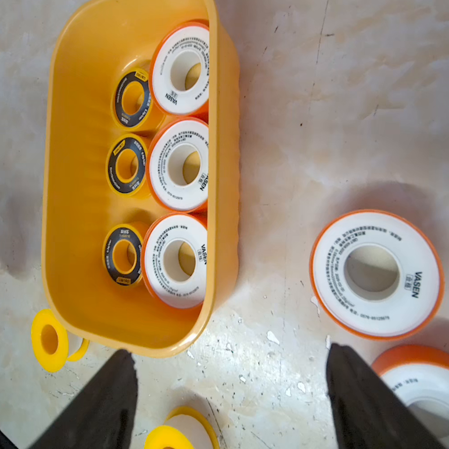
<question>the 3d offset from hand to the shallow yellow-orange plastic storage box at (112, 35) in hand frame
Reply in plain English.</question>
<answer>To get to the shallow yellow-orange plastic storage box: 11.1 cm to the left, 8.5 cm up and 23.9 cm forward.</answer>
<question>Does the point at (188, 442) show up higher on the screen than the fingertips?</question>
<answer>No.</answer>
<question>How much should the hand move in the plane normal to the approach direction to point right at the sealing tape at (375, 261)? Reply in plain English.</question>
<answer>The sideways and vertical offset from the gripper's axis to the sealing tape at (375, 261) is 9.4 cm to the right and 4.0 cm down.</answer>
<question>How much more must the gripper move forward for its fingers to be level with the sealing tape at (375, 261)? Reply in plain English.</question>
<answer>Approximately 10.0 cm.</answer>
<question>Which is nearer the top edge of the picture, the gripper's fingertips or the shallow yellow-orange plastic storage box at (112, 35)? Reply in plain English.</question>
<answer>The shallow yellow-orange plastic storage box at (112, 35) is closer to the top edge than the gripper's fingertips.</answer>
